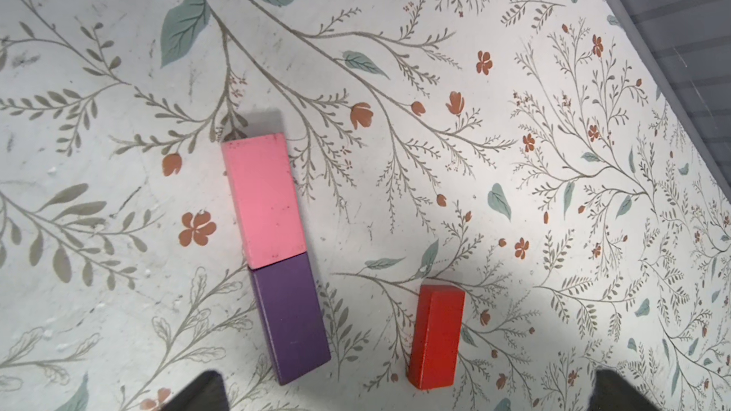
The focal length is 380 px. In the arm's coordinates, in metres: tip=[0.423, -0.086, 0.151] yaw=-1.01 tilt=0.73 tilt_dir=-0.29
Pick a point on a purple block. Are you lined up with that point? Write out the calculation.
Purple block: at (289, 316)
Going straight down, the gripper lands at: (279, 279)
Offset right in the image ≈ 0.005 m
Offset up in the image ≈ -0.018 m
Image right, in the arm's axes = (cos(yaw), sin(yaw)) = (cos(-1.01), sin(-1.01)) = (0.532, -0.847)
Image up, in the arm's axes = (-sin(yaw), cos(yaw)) = (0.847, 0.532)
Move = offset right · image right + offset up · image up = 0.005 · (0.532, -0.847) + (-0.018) · (0.847, 0.532) = (-0.013, -0.014) m
Goal = tip + move = (0.423, -0.086) + (-0.013, -0.014) = (0.410, -0.100) m
Distance to move = √((-0.013)² + (-0.014)²) = 0.019 m
Lined up (within 0.02 m)? 0.019 < 0.02, so yes
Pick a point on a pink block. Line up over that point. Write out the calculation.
Pink block: at (264, 198)
Going straight down, the gripper lands at: (279, 279)
Offset right in the image ≈ -0.007 m
Offset up in the image ≈ 0.039 m
Image right, in the arm's axes = (cos(yaw), sin(yaw)) = (cos(-1.01), sin(-1.01)) = (0.532, -0.847)
Image up, in the arm's axes = (-sin(yaw), cos(yaw)) = (0.847, 0.532)
Move = offset right · image right + offset up · image up = -0.007 · (0.532, -0.847) + 0.039 · (0.847, 0.532) = (0.029, 0.027) m
Goal = tip + move = (0.423, -0.086) + (0.029, 0.027) = (0.452, -0.059) m
Distance to move = √(0.029² + 0.027²) = 0.040 m
Lined up already (within 0.02 m)? 0.040 ≥ 0.02, so no
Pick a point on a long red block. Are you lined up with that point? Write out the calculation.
Long red block: at (435, 336)
Going straight down, the gripper lands at: (279, 279)
Offset right in the image ≈ 0.098 m
Offset up in the image ≈ -0.050 m
Image right, in the arm's axes = (cos(yaw), sin(yaw)) = (cos(-1.01), sin(-1.01)) = (0.532, -0.847)
Image up, in the arm's axes = (-sin(yaw), cos(yaw)) = (0.847, 0.532)
Move = offset right · image right + offset up · image up = 0.098 · (0.532, -0.847) + (-0.050) · (0.847, 0.532) = (0.010, -0.110) m
Goal = tip + move = (0.423, -0.086) + (0.010, -0.110) = (0.433, -0.196) m
Distance to move = √(0.010² + (-0.110)²) = 0.110 m
Lined up (within 0.02 m)? 0.110 ≥ 0.02, so no
